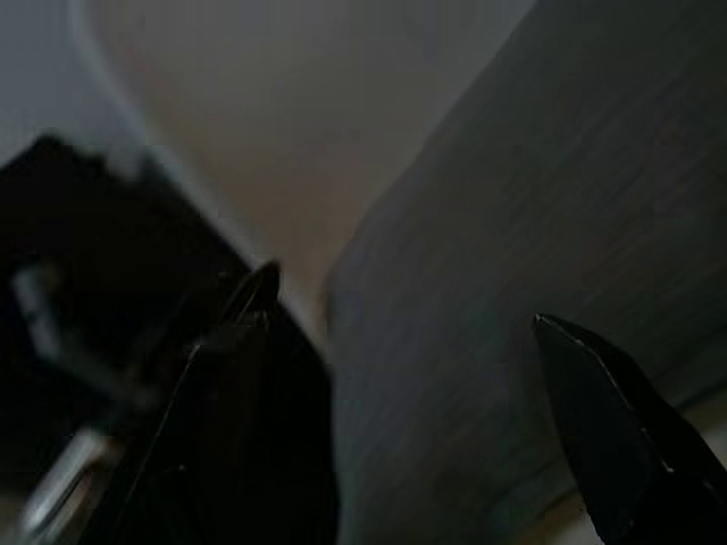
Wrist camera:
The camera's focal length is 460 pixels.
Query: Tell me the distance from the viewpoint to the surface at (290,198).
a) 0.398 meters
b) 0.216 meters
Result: a
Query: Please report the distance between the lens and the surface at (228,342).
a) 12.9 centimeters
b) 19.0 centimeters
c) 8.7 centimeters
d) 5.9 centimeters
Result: c
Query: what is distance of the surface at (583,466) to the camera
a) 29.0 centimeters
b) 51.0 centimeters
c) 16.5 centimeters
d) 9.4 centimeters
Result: d
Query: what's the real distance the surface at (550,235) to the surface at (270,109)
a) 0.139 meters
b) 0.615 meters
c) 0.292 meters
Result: c
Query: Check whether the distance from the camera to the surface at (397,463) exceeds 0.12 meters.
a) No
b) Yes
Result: b
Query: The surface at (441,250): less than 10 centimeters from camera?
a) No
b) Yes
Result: a
